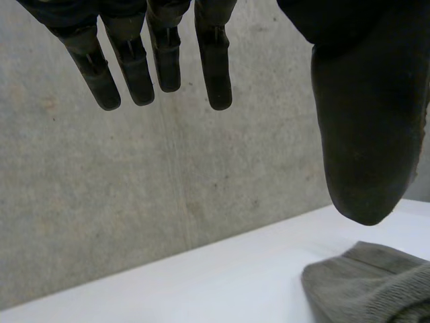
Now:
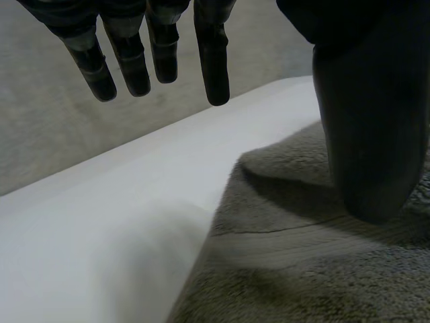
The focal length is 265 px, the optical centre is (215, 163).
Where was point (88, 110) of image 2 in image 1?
[195, 208]
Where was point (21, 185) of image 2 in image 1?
[132, 266]
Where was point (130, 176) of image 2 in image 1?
[229, 286]
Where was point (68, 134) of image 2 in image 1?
[176, 228]
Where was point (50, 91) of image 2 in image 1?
[171, 192]
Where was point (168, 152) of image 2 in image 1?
[262, 265]
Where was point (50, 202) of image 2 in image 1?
[158, 295]
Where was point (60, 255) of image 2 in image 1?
out of view
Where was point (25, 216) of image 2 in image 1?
[139, 305]
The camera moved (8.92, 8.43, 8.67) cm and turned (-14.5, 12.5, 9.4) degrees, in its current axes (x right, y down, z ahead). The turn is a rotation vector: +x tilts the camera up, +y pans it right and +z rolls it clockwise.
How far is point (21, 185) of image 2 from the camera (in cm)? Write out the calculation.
Same point in image 1: (132, 266)
Lens distortion: small
Without the rotation = (132, 266) rotated by (14.5, -12.5, -9.4) degrees = (85, 217)
Disparity in x = 85 - 21 = 64 px
Pixels from centre = 85 - 215 = -130 px
Depth = (focal length * move right - pixels from centre * move ahead) / disparity = (265 * 8.92 - (-130) * 8.67) / 64 = (2363.8 - (-1127.1)) / 64 = 3490.9 / 64 = 54.5 cm
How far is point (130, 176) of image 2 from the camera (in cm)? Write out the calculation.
Same point in image 1: (229, 286)
Lens distortion: small
Without the rotation = (229, 286) rotated by (14.5, -12.5, -9.4) degrees = (185, 213)
Disparity in x = 185 - 130 = 55 px
Pixels from centre = 185 - 215 = -30 px
Depth = (focal length * move right - pixels from centre * move ahead) / disparity = (265 * 8.92 - (-30) * 8.67) / 55 = (2363.8 - (-260.1)) / 55 = 2623.9 / 55 = 47.7 cm
